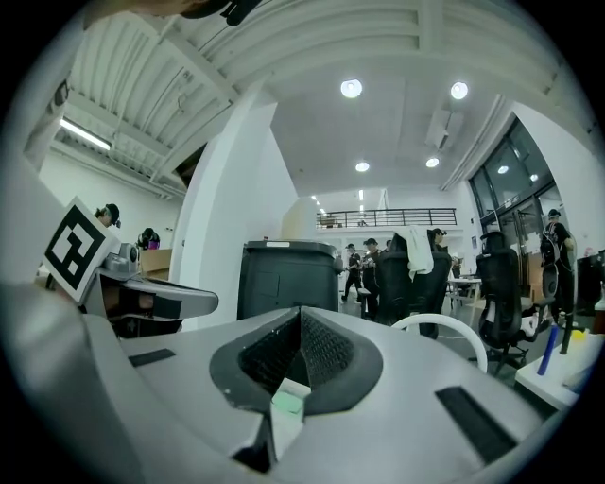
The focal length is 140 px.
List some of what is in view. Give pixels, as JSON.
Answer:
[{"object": "green soap", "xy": [285, 409]}]

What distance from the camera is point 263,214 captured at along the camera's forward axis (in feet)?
7.902

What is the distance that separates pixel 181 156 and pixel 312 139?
396.5 cm

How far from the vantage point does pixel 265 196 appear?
245.0 cm

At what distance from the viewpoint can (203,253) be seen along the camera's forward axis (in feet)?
1.816

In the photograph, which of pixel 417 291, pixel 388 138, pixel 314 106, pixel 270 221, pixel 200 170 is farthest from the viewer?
pixel 388 138

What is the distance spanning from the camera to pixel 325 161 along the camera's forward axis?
5055 millimetres

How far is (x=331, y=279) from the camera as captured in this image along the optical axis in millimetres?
718

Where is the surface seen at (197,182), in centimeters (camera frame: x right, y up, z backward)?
(-111.4, 60.3, -126.1)

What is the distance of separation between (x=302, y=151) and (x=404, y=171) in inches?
158.60

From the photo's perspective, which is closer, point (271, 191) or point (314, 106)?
point (271, 191)

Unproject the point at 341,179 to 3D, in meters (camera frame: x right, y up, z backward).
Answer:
(1.703, 2.608, -5.773)

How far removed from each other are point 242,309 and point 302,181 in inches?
249.93

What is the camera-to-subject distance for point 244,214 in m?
0.783

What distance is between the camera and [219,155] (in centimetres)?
68.6

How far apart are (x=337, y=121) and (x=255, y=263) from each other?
15.444ft

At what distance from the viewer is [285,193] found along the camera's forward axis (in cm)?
312.4

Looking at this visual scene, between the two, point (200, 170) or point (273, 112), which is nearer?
point (273, 112)
